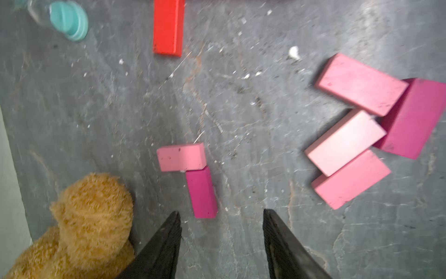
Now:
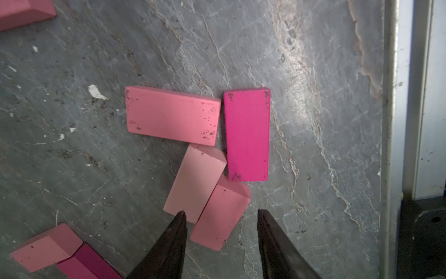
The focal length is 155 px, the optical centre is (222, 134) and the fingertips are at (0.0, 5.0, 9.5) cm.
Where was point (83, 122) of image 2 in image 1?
[270, 70]
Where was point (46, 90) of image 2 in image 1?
[258, 41]
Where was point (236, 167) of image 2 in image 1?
[393, 140]
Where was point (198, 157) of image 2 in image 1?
[366, 121]
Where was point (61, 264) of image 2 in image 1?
[189, 172]
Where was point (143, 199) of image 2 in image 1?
[279, 145]
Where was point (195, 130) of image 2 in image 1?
[375, 99]
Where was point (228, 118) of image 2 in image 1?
[409, 97]
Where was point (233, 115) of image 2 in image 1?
[414, 96]
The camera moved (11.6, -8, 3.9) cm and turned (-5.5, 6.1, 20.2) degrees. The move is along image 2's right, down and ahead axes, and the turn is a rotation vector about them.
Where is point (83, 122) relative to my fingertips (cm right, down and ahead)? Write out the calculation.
Same point in image 1: (270, 70)
Lens distortion: small
Corrected for the turn = (270, 70) rotated by (5.5, -6.1, -20.2) degrees = (227, 43)
Parallax in x = 227 - 83 = 144 px
Pixels from centre = 227 - 222 = 5 px
Depth = (focal length * move right - pixels from centre * move ahead) / parallax = (155 * 11.6 - 5 * 3.9) / 144 = (1798 - 19.5) / 144 = 1778.5 / 144 = 12.4 cm
Right of the camera = (x - centre x) * depth / focal length = (83 - 222) * 12.4 / 155 = -11.1 cm
Down from the camera = (y - centre y) * depth / focal length = (122 - 134) * 12.4 / 155 = -1.0 cm
Offset = (right, down, depth) - fingertips = (-11.1, -1.0, 12.4) - (0.0, 5.0, 9.5) = (-11.1, -6.0, 2.9) cm
Is that point where the fingertips would close? no
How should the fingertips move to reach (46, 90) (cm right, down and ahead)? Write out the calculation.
Same point in image 1: (258, 41)
Lens distortion: small
Corrected for the turn = (258, 41) rotated by (5.5, -6.1, -20.2) degrees = (204, 16)
Parallax in x = 204 - 46 = 158 px
Pixels from centre = 204 - 222 = -18 px
Depth = (focal length * move right - pixels from centre * move ahead) / parallax = (155 * 11.6 - (-18) * 3.9) / 158 = (1798 - (-70.2)) / 158 = 1868.2 / 158 = 11.8 cm
Right of the camera ≈ -13.4 cm
Down from the camera ≈ -3.1 cm
Offset = (right, down, depth) - fingertips = (-13.4, -3.1, 11.8) - (0.0, 5.0, 9.5) = (-13.4, -8.1, 2.3) cm
Is that point where the fingertips would close? no
